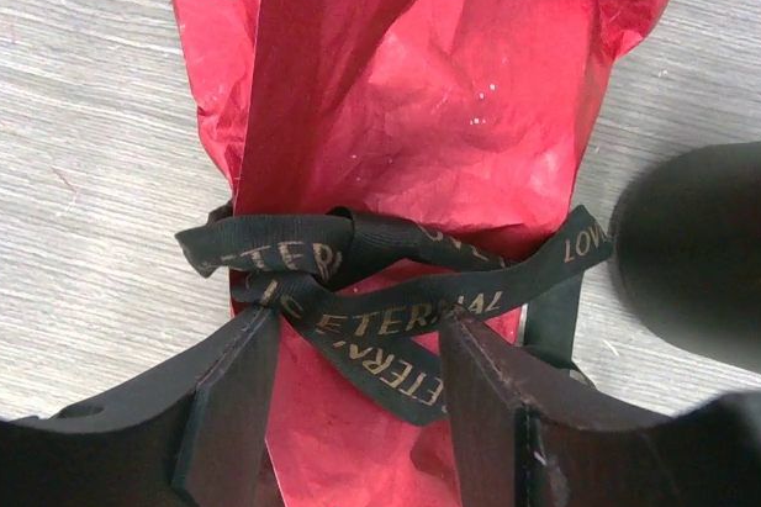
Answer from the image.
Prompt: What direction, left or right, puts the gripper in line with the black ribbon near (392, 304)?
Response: Right

